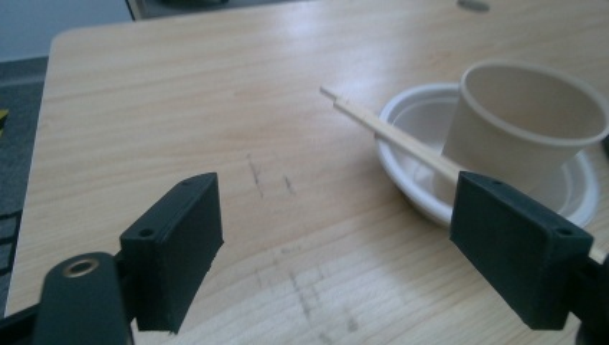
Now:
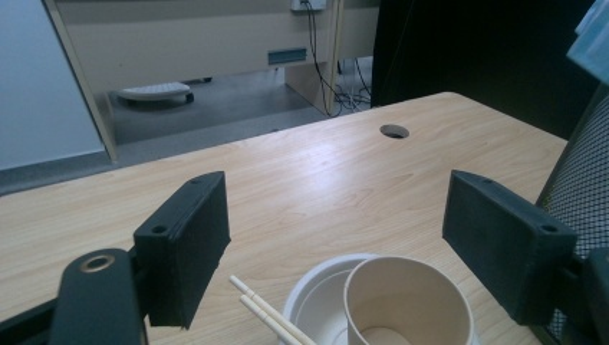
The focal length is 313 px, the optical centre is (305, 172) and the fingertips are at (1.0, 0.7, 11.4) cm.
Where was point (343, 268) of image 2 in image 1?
[434, 96]
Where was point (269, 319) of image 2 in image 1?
[366, 120]
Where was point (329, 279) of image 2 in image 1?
[420, 105]
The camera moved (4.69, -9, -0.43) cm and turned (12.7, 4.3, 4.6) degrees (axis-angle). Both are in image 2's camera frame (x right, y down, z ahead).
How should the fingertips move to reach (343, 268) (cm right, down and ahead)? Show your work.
In image 1: (434, 96)
Lens distortion: small
Without the rotation = (434, 96) rotated by (-12.7, -4.3, -4.6) degrees = (400, 159)
Disparity in y = 159 - 268 = -109 px
Pixels from centre = 159 - 172 = -13 px
Depth = (focal length · move down - pixels from centre · move ahead) / disparity = (313 · (-9) - (-13) · (-0.43)) / (-109) = (-2817 - 5.59) / (-109) = -2822.59 / (-109) = 25.9 cm
Right of the camera = (x - centre x) · depth / focal length = (343 - 305) · 25.9 / 313 = 3.1 cm
Down from the camera = (y - centre y) · depth / focal length = (268 - 172) · 25.9 / 313 = 7.9 cm
Offset = (right, down, depth) - fingertips = (3.1, 7.9, 25.9) - (1.0, 0.7, 11.4) = (2.1, 7.2, 14.5) cm
Between the fingers? no
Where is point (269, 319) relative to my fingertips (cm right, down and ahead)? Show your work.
In image 1: (366, 120)
Lens distortion: small
Without the rotation = (366, 120) rotated by (-12.7, -4.3, -4.6) degrees = (340, 186)
Disparity in y = 186 - 319 = -133 px
Pixels from centre = 186 - 172 = 14 px
Depth = (focal length · move down - pixels from centre · move ahead) / disparity = (313 · (-9) - 14 · (-0.43)) / (-133) = (-2817 - (-6.02)) / (-133) = -2810.98 / (-133) = 21.1 cm
Right of the camera = (x - centre x) · depth / focal length = (269 - 305) · 21.1 / 313 = -2.4 cm
Down from the camera = (y - centre y) · depth / focal length = (319 - 172) · 21.1 / 313 = 9.9 cm
Offset = (right, down, depth) - fingertips = (-2.4, 9.9, 21.1) - (1.0, 0.7, 11.4) = (-3.4, 9.2, 9.7) cm
Between the fingers? no
